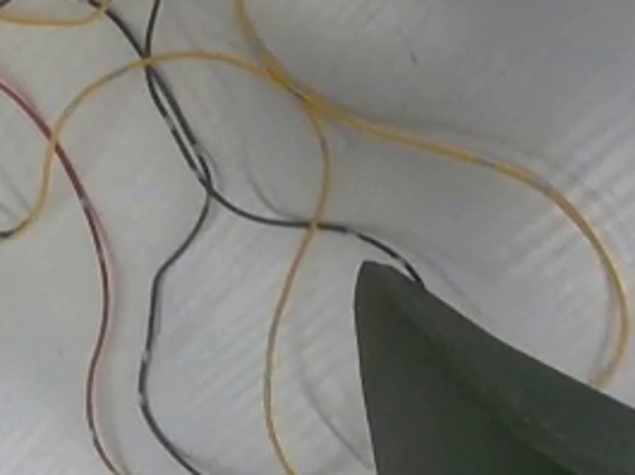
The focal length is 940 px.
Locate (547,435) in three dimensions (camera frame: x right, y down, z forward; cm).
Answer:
(2.0, 1.7, 8.8)

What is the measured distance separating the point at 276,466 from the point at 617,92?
0.127 m

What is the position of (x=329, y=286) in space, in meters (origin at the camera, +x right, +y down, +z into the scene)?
(0.002, 0.012, 0.241)

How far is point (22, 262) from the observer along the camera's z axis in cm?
24.8

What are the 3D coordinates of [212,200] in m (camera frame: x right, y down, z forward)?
(-0.027, -0.010, 0.238)

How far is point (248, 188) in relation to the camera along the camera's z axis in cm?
23.6

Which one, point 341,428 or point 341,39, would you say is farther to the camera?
point 341,428

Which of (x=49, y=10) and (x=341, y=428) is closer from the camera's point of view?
(x=49, y=10)

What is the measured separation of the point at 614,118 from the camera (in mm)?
222

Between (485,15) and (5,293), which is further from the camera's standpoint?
(5,293)

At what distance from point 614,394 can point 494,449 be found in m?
0.159

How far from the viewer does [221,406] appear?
0.829 feet

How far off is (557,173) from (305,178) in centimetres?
5.9

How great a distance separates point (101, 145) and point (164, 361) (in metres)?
0.061

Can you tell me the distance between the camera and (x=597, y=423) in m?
0.092

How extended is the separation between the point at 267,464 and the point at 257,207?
0.071 meters

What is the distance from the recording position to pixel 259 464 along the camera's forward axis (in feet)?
0.839

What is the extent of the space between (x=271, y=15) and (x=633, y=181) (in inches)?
3.62

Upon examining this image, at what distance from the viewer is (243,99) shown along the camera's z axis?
230 millimetres

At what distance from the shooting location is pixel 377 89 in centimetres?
22.6

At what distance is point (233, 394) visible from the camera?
251 millimetres
